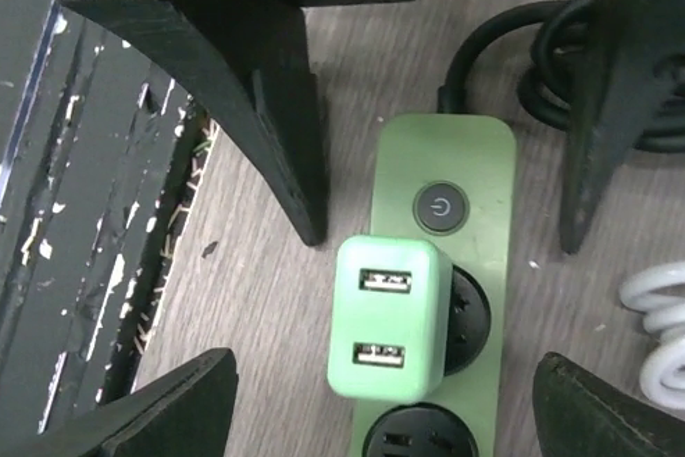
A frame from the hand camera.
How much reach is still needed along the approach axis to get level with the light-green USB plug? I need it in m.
0.014 metres.
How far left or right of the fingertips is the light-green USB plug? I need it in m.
0.003 metres right.
